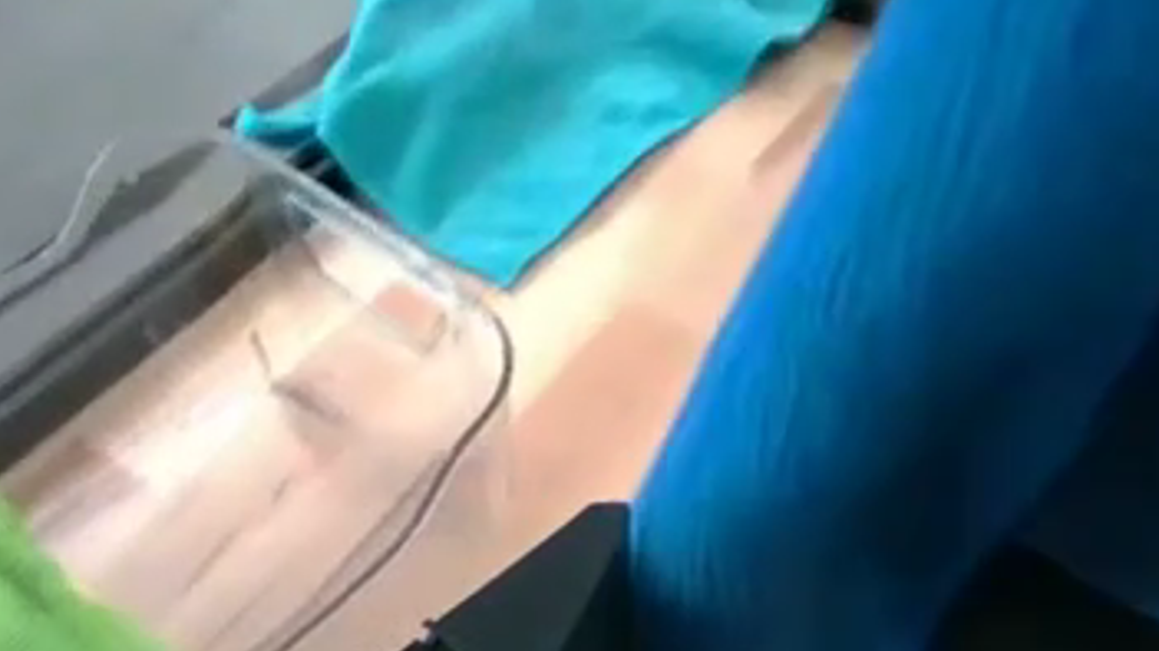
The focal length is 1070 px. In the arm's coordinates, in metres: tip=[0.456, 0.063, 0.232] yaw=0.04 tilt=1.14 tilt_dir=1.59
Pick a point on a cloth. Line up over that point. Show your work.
Cloth: pixel (559, 34)
Going straight down, the gripper lands at: (775, 549)
Offset right in the picture ≈ -0.061 m
Offset up in the picture ≈ 0.410 m
Picture right, in the arm's axes = (cos(yaw), sin(yaw)) = (cos(0.04), sin(0.04)) = (0.999, 0.040)
Picture up, in the arm's axes = (-sin(yaw), cos(yaw)) = (-0.040, 0.999)
Move = offset right · picture right + offset up · picture up = -0.061 · (0.999, 0.040) + 0.410 · (-0.040, 0.999) = (-0.077, 0.407) m
New position = tip + move = (0.456, 0.063) + (-0.077, 0.407) = (0.379, 0.470) m
Distance to move = √((-0.077)² + 0.407²) = 0.414 m
Lined up to begin with (within 0.02 m)? 0.414 ≥ 0.02, so no
